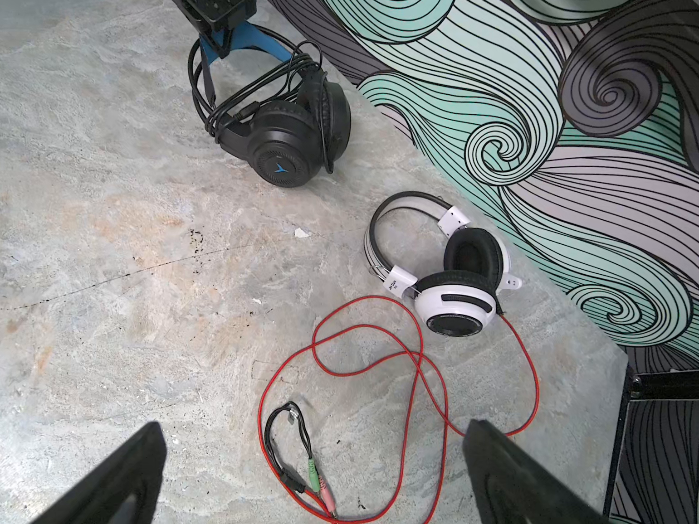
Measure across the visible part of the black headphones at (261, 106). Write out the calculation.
True span ≈ 16.8 cm
Edges: (206, 130), (326, 79)
Apparent span = √((326 - 206)² + (130 - 79)²) = 130 px
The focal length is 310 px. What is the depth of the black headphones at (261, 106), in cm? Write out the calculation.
Depth = focal length × true span / apparent span = 310 × 16.8 / 130 = 40.1 cm
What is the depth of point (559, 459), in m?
0.43
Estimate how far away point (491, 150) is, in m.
0.53
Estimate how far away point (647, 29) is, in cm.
35.2
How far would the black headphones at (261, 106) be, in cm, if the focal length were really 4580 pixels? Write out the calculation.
Depth = focal length × true span / apparent span = 4580 × 16.8 / 130 = 591.9 cm
